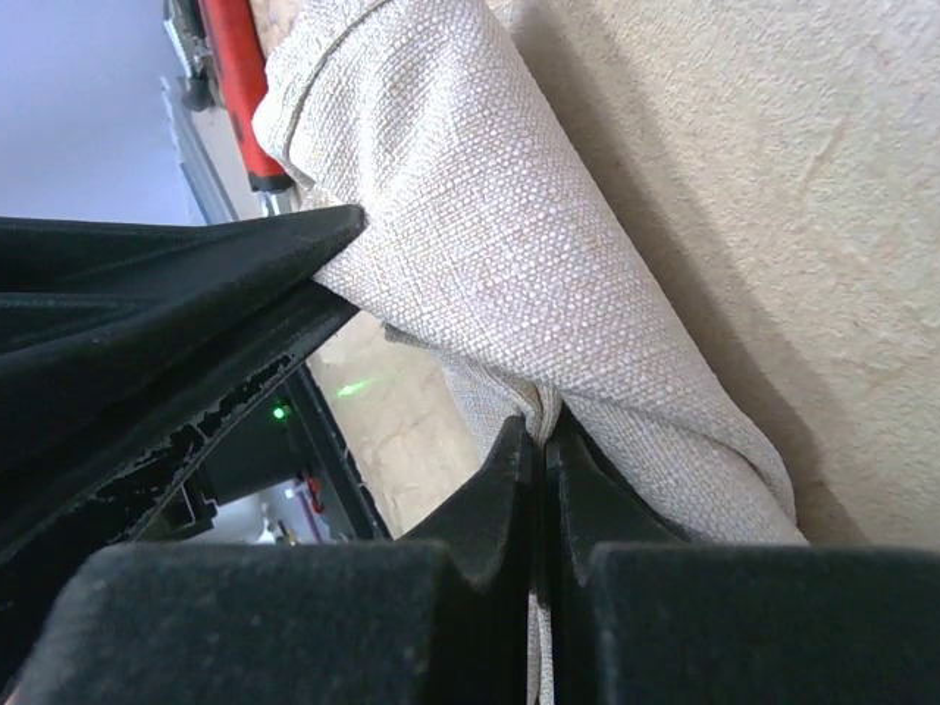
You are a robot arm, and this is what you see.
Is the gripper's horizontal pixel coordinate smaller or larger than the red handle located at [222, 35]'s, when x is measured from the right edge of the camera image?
smaller

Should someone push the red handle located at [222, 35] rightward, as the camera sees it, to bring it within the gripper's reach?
yes

